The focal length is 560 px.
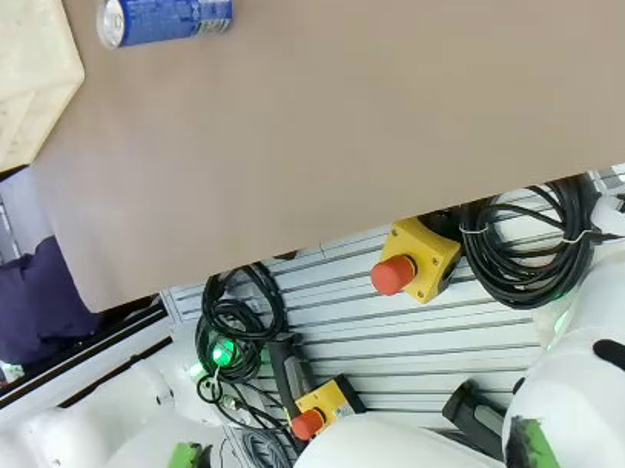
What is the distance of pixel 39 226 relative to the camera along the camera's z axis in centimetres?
394.9

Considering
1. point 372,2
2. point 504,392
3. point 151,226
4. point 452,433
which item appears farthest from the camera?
point 151,226

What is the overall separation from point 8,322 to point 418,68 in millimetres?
2750

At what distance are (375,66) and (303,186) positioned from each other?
0.155 m

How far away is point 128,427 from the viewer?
888 millimetres

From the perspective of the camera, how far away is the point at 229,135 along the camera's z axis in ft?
2.041

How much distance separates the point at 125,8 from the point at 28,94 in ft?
1.304

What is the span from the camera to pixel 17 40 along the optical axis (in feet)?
2.439

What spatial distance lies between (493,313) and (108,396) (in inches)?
25.79

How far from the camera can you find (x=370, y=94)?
47.7 centimetres

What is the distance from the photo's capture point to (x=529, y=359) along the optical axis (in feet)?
1.960

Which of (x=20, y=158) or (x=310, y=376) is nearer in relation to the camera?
(x=310, y=376)

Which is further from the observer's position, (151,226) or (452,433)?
(151,226)

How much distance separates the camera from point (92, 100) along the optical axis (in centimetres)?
82.7

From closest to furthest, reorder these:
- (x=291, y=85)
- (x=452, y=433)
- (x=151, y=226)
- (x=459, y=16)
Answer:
(x=459, y=16) → (x=291, y=85) → (x=452, y=433) → (x=151, y=226)

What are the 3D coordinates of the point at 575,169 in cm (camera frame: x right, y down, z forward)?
(18.8, -5.0, 37.2)

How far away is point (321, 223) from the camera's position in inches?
22.41

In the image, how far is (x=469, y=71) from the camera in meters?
0.406

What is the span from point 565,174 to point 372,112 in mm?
178

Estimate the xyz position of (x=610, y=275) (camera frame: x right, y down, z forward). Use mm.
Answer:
(268, 33, 453)

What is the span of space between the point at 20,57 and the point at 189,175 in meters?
0.355

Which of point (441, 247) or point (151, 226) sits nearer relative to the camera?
point (441, 247)

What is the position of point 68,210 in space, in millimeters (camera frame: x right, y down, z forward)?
(-481, -54, 1030)
